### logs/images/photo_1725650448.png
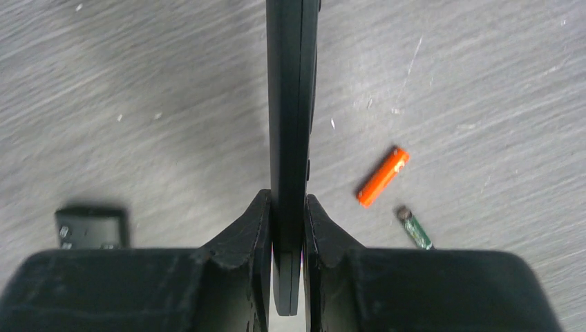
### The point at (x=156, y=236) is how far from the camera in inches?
8 inches

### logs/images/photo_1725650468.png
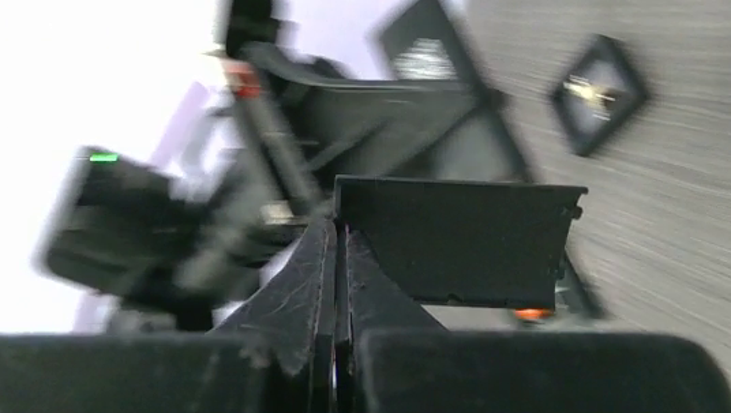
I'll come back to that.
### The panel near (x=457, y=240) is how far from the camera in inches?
6 inches

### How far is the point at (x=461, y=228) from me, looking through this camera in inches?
6 inches

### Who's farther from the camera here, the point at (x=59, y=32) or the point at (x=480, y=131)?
the point at (x=59, y=32)

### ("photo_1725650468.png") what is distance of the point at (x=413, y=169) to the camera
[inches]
10 inches

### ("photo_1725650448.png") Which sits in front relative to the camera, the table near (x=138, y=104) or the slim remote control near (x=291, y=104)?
the slim remote control

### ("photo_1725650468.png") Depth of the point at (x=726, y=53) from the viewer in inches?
15 inches

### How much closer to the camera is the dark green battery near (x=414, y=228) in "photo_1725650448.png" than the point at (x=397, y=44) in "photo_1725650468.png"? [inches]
2 inches

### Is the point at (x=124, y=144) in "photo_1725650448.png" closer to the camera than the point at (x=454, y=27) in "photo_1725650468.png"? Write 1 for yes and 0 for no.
1

